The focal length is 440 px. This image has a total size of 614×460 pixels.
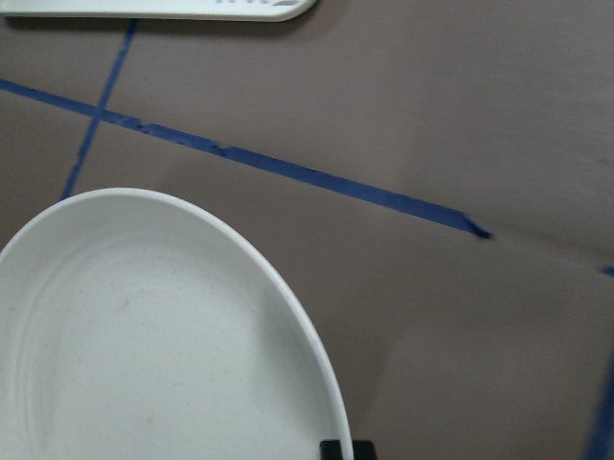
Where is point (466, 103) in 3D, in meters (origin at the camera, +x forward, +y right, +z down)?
(0.258, 0.092, -0.073)

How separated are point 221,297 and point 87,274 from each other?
0.072 meters

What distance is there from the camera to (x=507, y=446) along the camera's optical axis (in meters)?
0.221

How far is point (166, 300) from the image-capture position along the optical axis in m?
0.202

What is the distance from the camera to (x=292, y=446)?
0.176 meters

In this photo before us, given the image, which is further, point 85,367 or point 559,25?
point 559,25

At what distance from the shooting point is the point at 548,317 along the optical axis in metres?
0.223

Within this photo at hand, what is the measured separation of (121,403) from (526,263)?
0.213 m

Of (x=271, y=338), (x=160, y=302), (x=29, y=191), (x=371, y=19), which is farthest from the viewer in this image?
(x=29, y=191)

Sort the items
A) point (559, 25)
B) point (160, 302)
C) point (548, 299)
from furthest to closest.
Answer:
point (559, 25), point (548, 299), point (160, 302)

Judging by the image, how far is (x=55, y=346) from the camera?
22.3 cm

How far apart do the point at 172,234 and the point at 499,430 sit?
7.36 inches

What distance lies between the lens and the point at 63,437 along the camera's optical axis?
22.1cm

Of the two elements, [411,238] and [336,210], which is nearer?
[411,238]

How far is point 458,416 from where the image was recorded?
9.11 inches

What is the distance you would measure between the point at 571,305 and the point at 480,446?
8.5 centimetres

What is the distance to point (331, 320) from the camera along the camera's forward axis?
0.873 feet

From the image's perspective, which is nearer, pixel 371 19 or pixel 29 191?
pixel 371 19

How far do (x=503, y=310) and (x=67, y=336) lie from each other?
0.223m

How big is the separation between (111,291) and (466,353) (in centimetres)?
18.3

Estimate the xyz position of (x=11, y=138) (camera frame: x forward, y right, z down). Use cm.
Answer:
(41.5, -27.9, -8.5)

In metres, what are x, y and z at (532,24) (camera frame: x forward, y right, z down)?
(0.251, 0.128, -0.116)

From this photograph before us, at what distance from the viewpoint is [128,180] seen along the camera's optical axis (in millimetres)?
348
